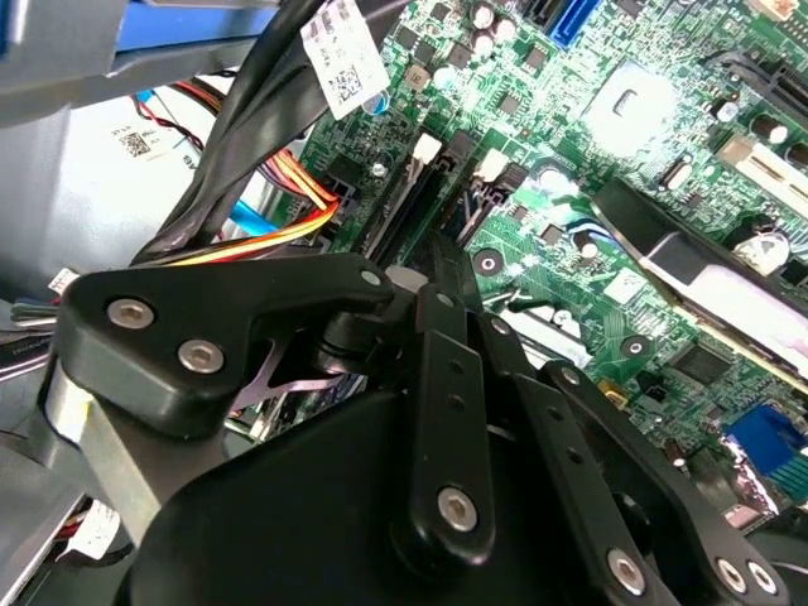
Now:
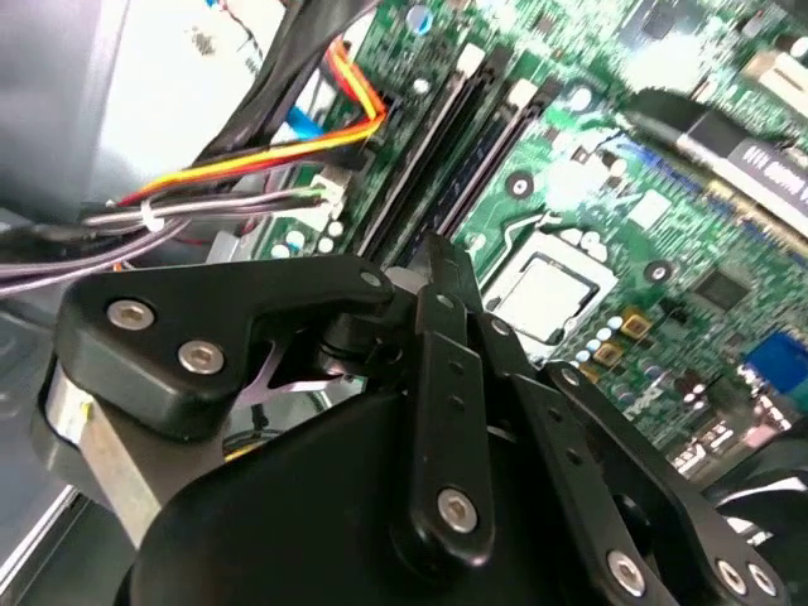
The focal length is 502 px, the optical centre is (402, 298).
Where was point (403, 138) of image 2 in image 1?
[363, 216]
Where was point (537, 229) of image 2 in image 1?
[507, 305]
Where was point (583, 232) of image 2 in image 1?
[556, 309]
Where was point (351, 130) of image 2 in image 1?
[302, 224]
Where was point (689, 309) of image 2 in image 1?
[669, 383]
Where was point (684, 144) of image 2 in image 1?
[646, 265]
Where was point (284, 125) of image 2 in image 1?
[228, 222]
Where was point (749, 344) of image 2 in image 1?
[731, 415]
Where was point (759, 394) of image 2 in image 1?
[742, 464]
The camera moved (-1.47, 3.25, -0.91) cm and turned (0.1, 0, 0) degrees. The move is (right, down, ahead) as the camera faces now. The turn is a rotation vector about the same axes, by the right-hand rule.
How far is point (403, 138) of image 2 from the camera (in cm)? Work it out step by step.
Same point in image 1: (363, 216)
Lens distortion: small
Without the rotation = (363, 216) rotated by (-0.1, 0, 0) degrees = (363, 217)
Parallax in y = 217 − 138 = 79 px
Pixels from centre = 217 − 298 = -81 px
Depth = (focal length × move down − pixels from centre × move ahead) / parallax = (502 × 3.25 − (-81) × (-0.91)) / 79 = (1631.5 − 73.71) / 79 = 1557.79 / 79 = 19.7 cm
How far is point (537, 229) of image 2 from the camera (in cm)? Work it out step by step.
Same point in image 1: (507, 305)
Lens distortion: small
Without the rotation = (507, 305) rotated by (-0.1, 0, 0) degrees = (507, 306)
Parallax in y = 306 − 229 = 77 px
Pixels from centre = 306 − 298 = 8 px
Depth = (focal length × move down − pixels from centre × move ahead) / parallax = (502 × 3.25 − 8 × (-0.91)) / 77 = (1631.5 − (-7.28)) / 77 = 1638.78 / 77 = 21.3 cm
